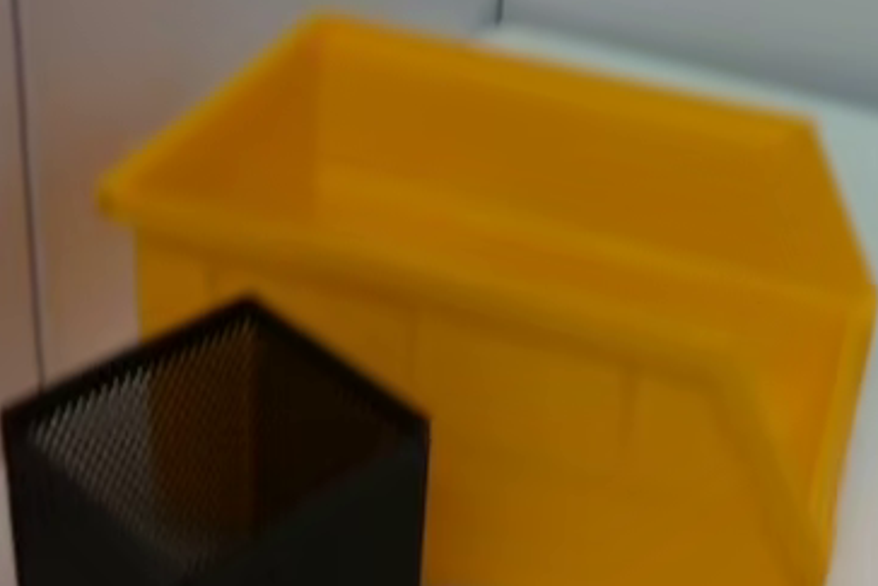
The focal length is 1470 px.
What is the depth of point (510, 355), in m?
0.402
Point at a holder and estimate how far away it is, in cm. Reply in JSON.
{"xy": [223, 514], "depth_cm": 39.0}
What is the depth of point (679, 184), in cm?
50.8
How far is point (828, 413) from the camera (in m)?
0.437
